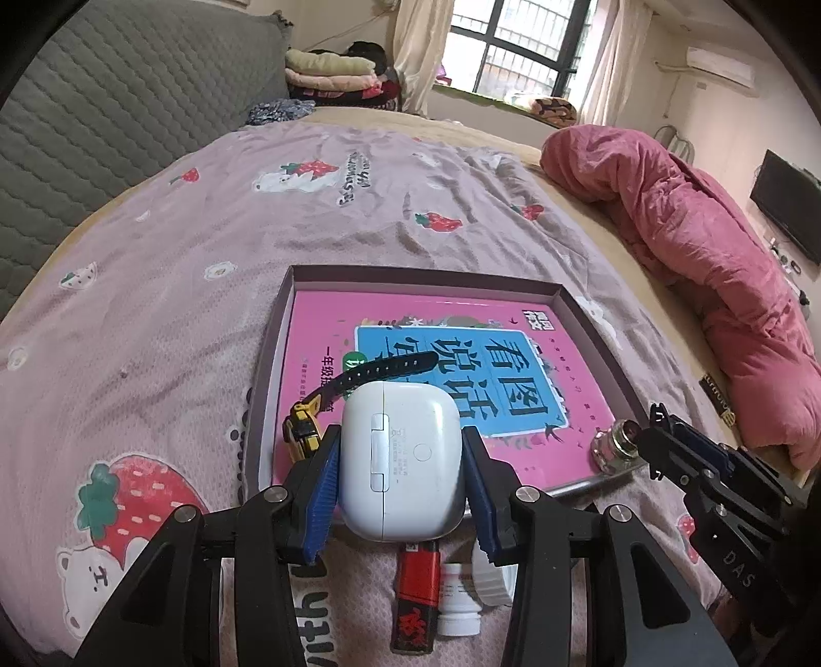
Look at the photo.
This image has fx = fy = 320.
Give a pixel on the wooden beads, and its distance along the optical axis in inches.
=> no wooden beads in this image
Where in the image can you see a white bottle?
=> (462, 595)
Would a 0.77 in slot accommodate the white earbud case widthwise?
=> no
